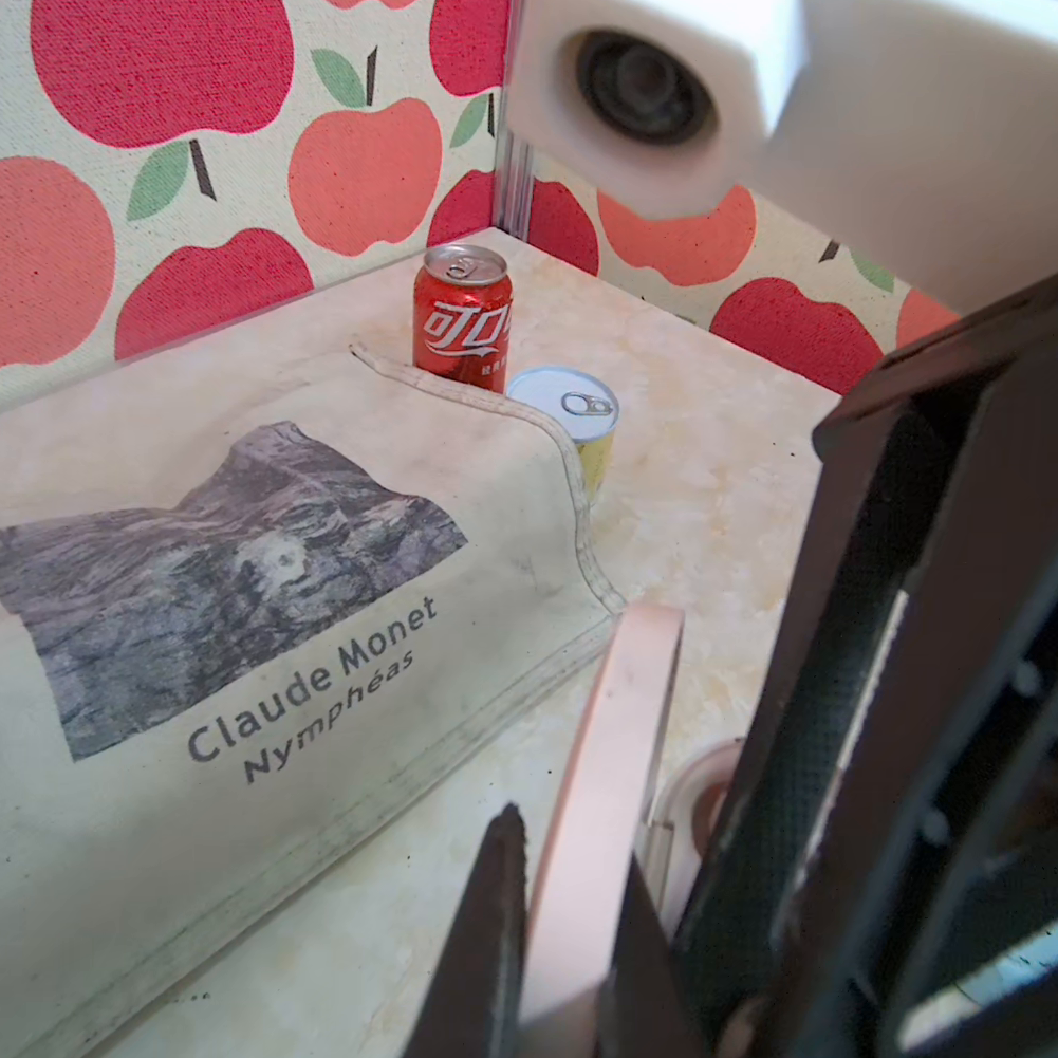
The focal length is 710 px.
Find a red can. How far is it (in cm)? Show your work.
Position in the image: (465, 277)
Edge pixels: (414, 313), (508, 319)
Span in the image = sqrt((508 - 414)**2 + (319 - 313)**2) = 94 px
Real span ~ 6.0 cm
Distance from the camera = focal length * real span / span in the image = 710 * 6.0 / 94 = 45.3 cm
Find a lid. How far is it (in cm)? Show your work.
Position in the image: (563, 391)
Edge pixels: (526, 371), (613, 427)
Span in the image = sqrt((613 - 526)**2 + (427 - 371)**2) = 103 px
Real span ~ 7.0 cm
Distance from the camera = focal length * real span / span in the image = 710 * 7.0 / 103 = 48.3 cm
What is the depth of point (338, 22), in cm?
59.7
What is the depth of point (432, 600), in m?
0.313
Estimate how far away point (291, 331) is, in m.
0.590
